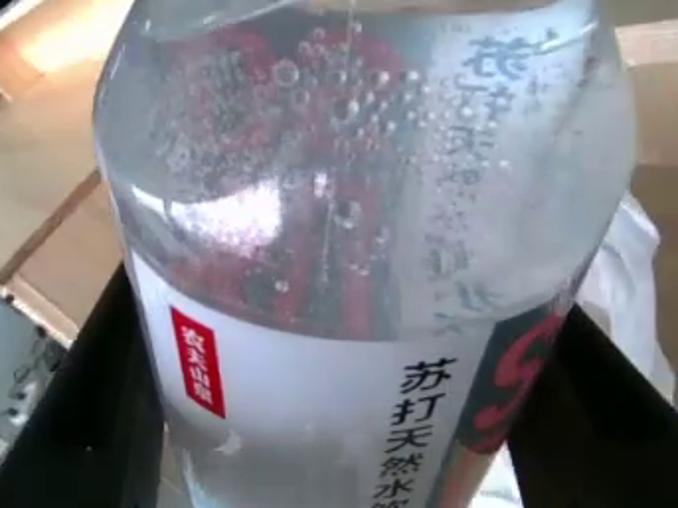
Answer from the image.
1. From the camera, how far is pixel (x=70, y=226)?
30.4 inches
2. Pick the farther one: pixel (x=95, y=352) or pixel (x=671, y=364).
pixel (x=671, y=364)
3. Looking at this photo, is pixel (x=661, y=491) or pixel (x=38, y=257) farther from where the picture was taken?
pixel (x=38, y=257)
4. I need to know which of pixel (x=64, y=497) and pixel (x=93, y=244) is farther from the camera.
pixel (x=93, y=244)
